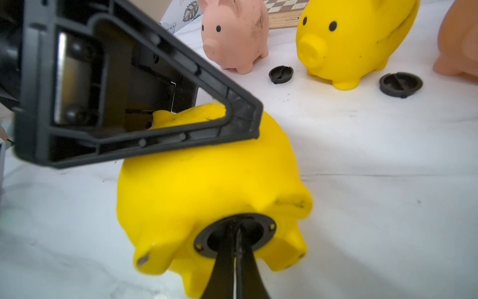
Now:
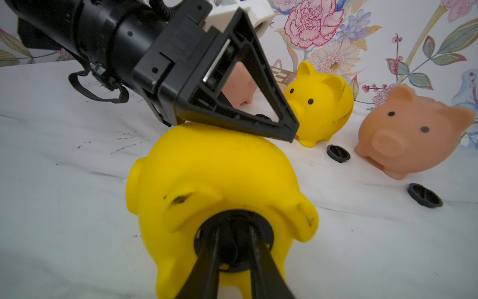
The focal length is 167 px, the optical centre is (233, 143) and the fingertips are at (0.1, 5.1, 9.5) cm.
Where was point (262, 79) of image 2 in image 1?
[164, 60]
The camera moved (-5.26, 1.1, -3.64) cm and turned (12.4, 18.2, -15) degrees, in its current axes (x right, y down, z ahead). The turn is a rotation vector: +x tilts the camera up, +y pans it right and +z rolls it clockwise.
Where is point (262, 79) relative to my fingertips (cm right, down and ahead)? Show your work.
In image 1: (164, 60)
Lens distortion: small
Without the rotation = (164, 60) rotated by (-12.4, -18.2, 15) degrees = (125, 68)
Parallax in x = 125 - 262 = -137 px
Pixels from centre = 125 - 233 = -108 px
Depth = (focal length * move right - pixels from centre * move ahead) / parallax = (167 * (-5.26) - (-108) * (-3.64)) / (-137) = (-878.42 - 393.12) / (-137) = -1271.54 / (-137) = 9.3 cm
Right of the camera ≈ 1.6 cm
Down from the camera ≈ -3.3 cm
Offset = (right, down, depth) - fingertips = (1.6, -3.3, 9.3) - (0.1, 5.1, 9.5) = (1.5, -8.4, -0.2) cm
Between the fingers? no
